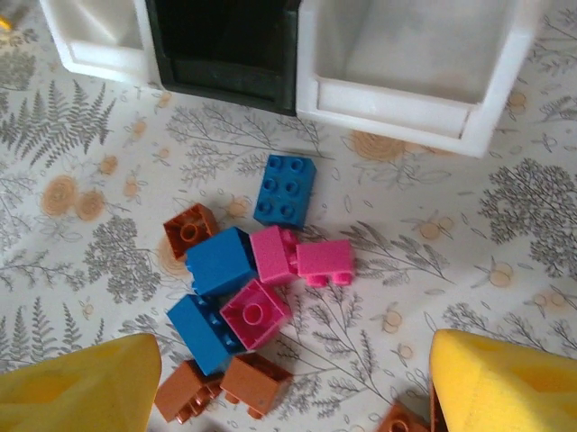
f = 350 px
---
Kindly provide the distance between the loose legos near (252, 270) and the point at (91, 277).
Around 157 mm.
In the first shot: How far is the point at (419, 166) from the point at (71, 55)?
Around 316 mm.
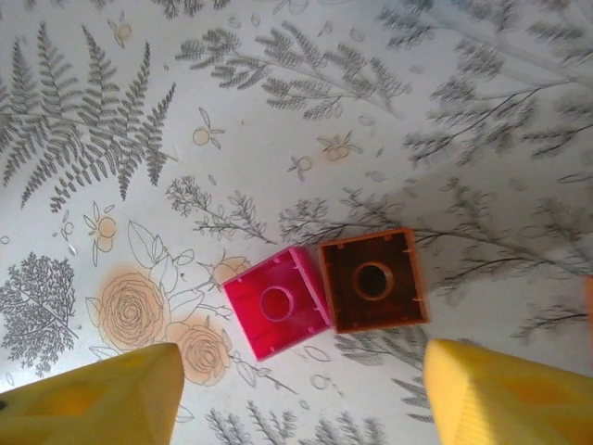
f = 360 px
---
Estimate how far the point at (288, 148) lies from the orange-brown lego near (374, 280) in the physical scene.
Around 67 mm.
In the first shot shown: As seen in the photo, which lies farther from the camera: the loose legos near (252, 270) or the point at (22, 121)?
The point at (22, 121).
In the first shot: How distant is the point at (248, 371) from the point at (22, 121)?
Around 364 mm.
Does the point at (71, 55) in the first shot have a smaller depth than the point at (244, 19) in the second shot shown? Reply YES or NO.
NO.
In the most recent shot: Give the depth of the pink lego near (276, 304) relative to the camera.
Around 132 mm.
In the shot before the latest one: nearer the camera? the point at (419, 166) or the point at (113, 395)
The point at (113, 395).
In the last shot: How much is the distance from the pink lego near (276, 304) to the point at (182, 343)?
Around 61 mm.
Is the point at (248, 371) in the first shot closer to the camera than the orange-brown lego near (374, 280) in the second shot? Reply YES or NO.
NO.
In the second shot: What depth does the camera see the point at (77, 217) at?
Around 185 mm.
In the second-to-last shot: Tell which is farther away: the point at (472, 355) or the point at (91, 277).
The point at (91, 277).
